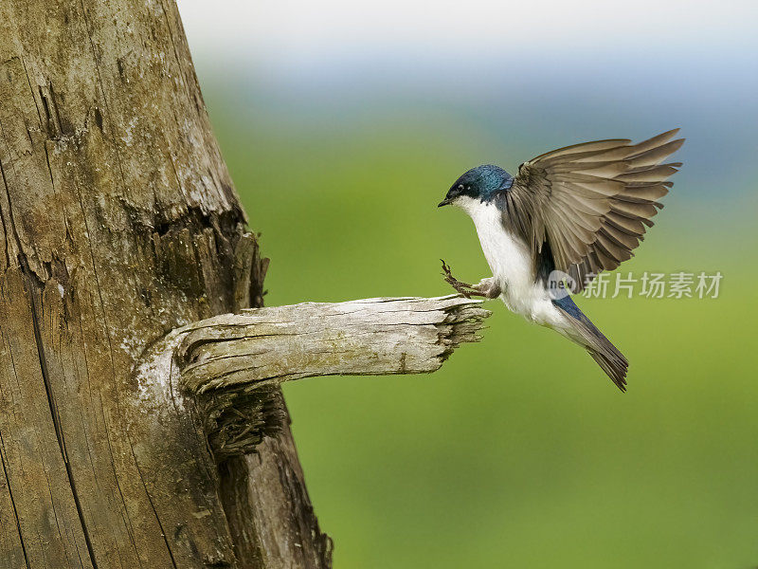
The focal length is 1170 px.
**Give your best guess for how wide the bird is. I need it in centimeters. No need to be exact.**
~12 cm

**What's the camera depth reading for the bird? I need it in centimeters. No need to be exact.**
~55 cm

